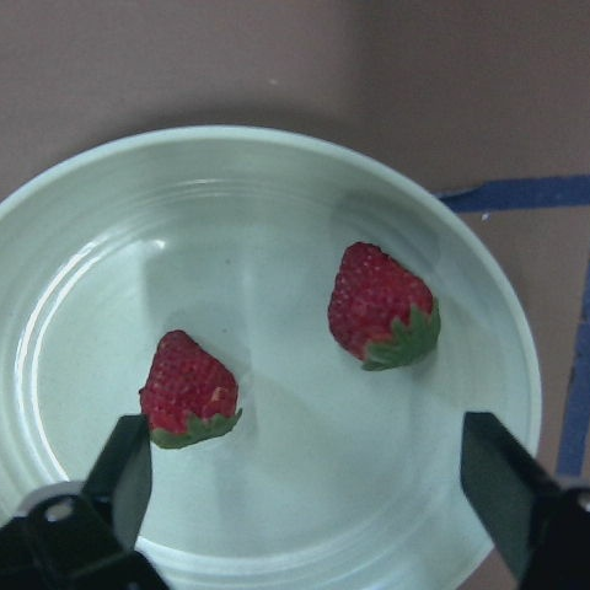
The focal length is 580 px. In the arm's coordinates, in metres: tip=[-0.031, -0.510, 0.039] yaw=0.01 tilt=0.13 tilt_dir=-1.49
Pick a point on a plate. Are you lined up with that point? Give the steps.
Plate: pixel (212, 232)
Spot straight below the gripper: (299, 369)
Gap right in the picture ~ -0.027 m
Gap up in the picture ~ 0.049 m
Picture right, in the arm's axes = (cos(yaw), sin(yaw)) = (cos(0.01), sin(0.01)) = (1.000, 0.010)
Picture up, in the arm's axes = (-sin(yaw), cos(yaw)) = (-0.010, 1.000)
Move = gap right * picture right + gap up * picture up = -0.027 * (1.000, 0.010) + 0.049 * (-0.010, 1.000) = (-0.027, 0.049) m
Goal = tip + move = (-0.031, -0.510) + (-0.027, 0.049) = (-0.058, -0.461) m
Distance to move = sqrt((-0.027)**2 + 0.049**2) = 0.056 m
Lined up (within 0.02 m)? 0.056 >= 0.02, so no
